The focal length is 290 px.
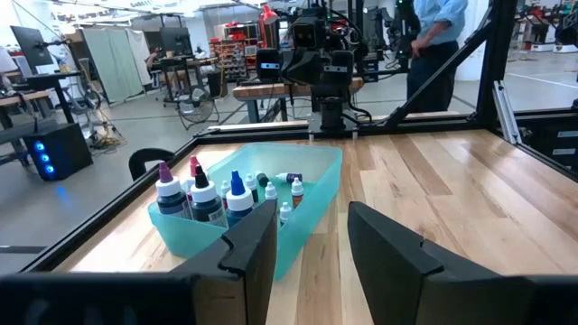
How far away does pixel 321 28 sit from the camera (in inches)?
21.29

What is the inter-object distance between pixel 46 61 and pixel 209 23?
2.170 meters

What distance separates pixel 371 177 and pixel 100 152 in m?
4.151

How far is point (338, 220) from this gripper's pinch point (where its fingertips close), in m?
0.317

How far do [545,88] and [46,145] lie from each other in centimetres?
545.8

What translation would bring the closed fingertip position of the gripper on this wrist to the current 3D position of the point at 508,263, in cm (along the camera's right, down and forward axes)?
(22.2, 8.5, 20.0)

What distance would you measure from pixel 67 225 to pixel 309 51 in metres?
2.517

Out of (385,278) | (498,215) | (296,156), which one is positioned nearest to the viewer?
(385,278)

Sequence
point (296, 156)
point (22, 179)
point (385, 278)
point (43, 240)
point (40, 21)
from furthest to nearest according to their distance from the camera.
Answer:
point (40, 21)
point (22, 179)
point (43, 240)
point (296, 156)
point (385, 278)

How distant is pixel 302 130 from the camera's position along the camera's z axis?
795 millimetres

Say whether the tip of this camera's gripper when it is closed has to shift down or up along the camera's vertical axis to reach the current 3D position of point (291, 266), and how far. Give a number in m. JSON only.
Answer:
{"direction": "down", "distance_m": 0.099}

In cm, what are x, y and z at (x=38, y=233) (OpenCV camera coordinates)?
(-187.2, 50.3, 214.4)

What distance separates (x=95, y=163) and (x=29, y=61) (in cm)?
142.1

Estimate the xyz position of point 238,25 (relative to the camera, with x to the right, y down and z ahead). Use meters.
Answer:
(-0.772, -2.073, 4.316)

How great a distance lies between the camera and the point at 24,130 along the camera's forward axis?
3.001 metres

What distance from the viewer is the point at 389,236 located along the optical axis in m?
0.077

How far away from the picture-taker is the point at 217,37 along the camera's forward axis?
178.08 inches

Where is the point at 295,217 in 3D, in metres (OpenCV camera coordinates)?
(0.005, 0.058, 0.328)

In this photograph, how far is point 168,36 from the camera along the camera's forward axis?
13.848ft

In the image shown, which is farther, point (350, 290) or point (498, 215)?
point (498, 215)

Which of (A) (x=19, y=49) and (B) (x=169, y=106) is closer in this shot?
(A) (x=19, y=49)

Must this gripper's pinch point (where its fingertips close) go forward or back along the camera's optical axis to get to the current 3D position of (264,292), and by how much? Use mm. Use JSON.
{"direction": "back", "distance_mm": 31}

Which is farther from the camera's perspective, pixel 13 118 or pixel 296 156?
pixel 13 118

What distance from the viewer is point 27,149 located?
2.963 metres

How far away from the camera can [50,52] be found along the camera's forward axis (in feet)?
11.952

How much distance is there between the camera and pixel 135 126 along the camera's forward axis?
450.6cm

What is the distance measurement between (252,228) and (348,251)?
0.299m
